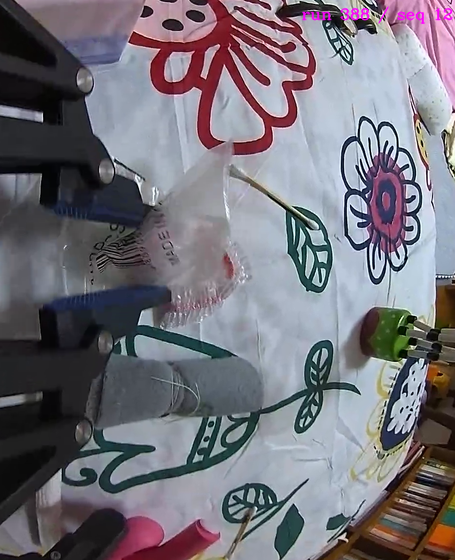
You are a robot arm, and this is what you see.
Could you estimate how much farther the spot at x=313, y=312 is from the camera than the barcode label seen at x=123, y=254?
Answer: around 8 cm
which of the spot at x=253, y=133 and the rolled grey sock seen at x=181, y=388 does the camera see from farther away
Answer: the spot at x=253, y=133
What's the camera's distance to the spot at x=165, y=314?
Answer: around 13 cm
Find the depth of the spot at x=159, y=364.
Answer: around 12 cm
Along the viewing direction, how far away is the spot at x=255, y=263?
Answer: around 16 cm
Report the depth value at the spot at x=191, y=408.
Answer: around 12 cm
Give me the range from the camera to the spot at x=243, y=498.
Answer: around 17 cm
